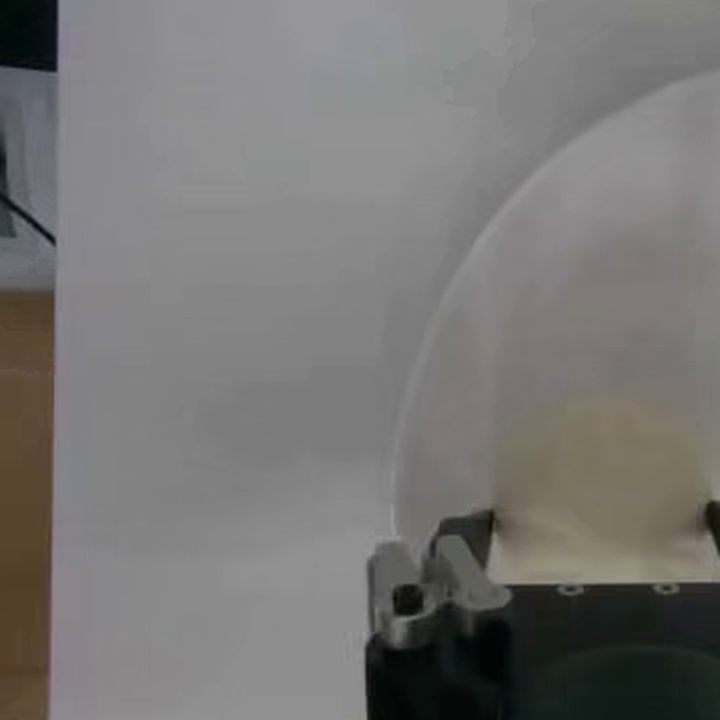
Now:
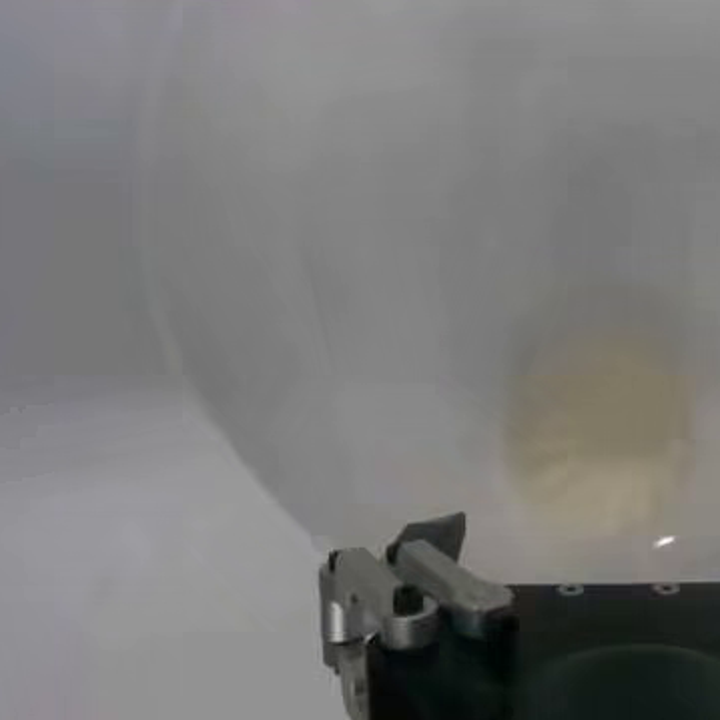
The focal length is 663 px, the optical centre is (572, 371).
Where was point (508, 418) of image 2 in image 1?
hidden
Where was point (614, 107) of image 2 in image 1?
out of view
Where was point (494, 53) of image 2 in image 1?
out of view
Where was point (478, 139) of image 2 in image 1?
[709, 392]
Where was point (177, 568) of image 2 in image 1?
out of view
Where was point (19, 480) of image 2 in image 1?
[231, 701]
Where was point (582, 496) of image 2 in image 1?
out of view
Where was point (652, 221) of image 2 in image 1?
out of view
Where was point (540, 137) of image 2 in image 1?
out of view
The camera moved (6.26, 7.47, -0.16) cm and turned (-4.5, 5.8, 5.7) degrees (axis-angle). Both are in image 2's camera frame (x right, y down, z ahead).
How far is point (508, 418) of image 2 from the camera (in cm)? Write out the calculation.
In image 1: hidden, so can't triangulate
Depth ≈ 27.5 cm
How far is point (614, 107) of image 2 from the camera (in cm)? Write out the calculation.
In image 1: out of view, so can't triangulate
Depth ≈ 26.9 cm
